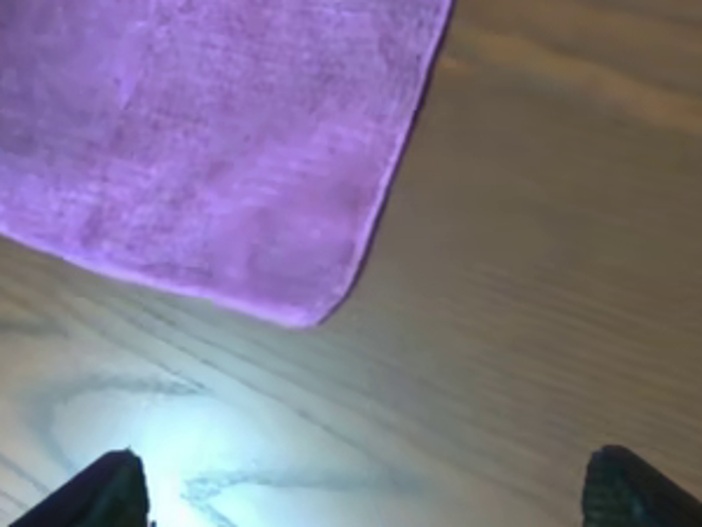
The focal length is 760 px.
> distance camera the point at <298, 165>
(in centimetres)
approx. 35.6 centimetres
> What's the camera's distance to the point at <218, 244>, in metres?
approx. 0.364 metres
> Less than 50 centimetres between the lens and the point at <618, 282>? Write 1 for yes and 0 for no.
1
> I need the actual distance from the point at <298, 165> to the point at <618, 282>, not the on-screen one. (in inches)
approx. 6.0 inches
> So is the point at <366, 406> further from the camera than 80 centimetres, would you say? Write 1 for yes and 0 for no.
0
